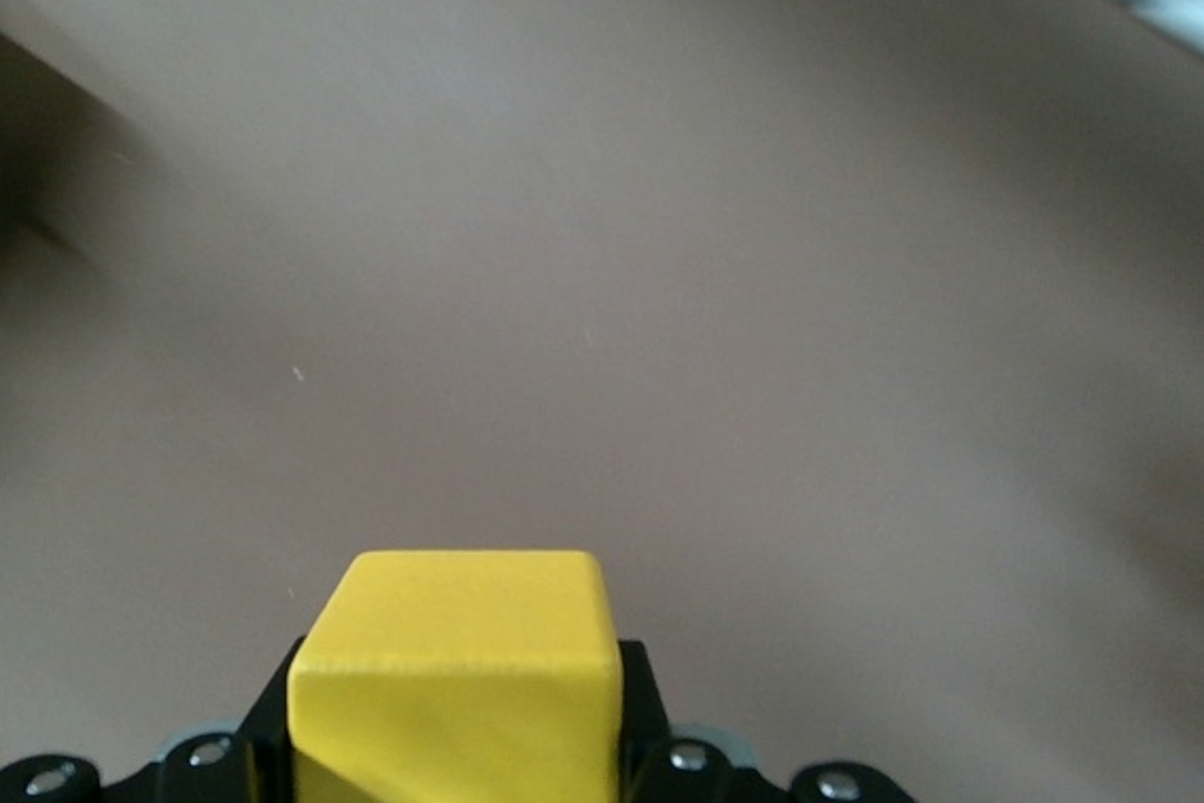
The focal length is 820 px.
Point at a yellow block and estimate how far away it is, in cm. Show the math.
Position in the image: (455, 685)
Endpoints: (289, 722), (618, 722)
Apparent span = 618 − 289 = 329 px
Physical span ≈ 4.9 cm
Distance = focal length × physical span / apparent span = 820 × 4.9 / 329 = 12.2 cm
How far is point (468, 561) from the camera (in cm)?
16.3
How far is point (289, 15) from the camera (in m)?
0.529
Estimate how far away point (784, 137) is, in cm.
49.2
